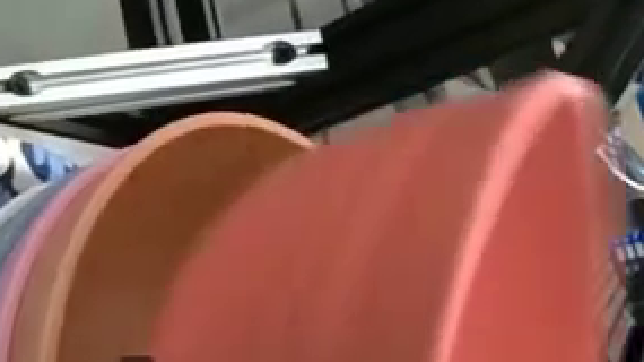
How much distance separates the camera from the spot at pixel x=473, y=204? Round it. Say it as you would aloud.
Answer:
Three inches.
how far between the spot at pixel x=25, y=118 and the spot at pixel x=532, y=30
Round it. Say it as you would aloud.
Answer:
Eight inches.
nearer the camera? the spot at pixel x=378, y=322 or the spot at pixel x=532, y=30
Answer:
The spot at pixel x=378, y=322.
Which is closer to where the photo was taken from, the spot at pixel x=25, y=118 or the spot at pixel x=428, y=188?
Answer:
The spot at pixel x=428, y=188.
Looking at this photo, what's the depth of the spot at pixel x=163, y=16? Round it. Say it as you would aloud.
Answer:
Fifteen inches.
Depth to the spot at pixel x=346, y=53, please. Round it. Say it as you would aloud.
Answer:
Thirteen inches.
